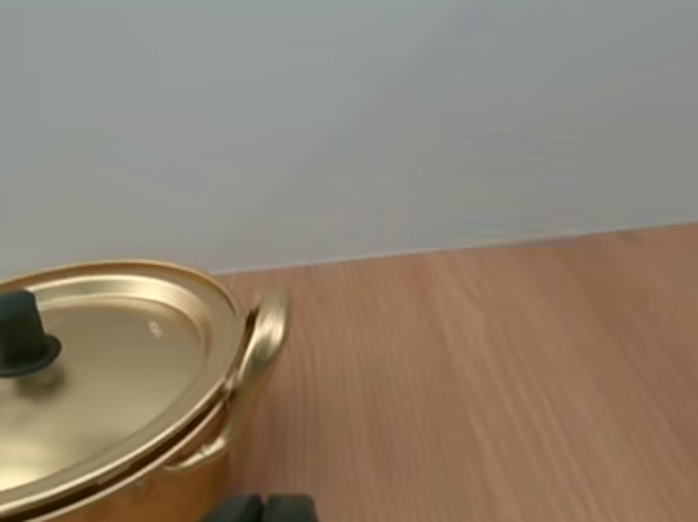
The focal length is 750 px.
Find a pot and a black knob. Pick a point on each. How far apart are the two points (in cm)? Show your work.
Pot: at (35, 435), depth ≈ 24.7 cm
Black knob: at (10, 319), depth ≈ 26.2 cm
Gap across the image ≈ 4.2 cm
Depth gap = 26.2 - 24.7 = 1.5 cm
Straight-line distance = √(gap across the image² + depth gap²) = √(4.2² + 1.5²) = 4.5 cm
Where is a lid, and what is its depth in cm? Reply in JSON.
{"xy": [25, 391], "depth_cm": 26.6}
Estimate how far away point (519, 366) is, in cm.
37.8
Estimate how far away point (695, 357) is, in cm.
37.0
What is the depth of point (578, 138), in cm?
46.1
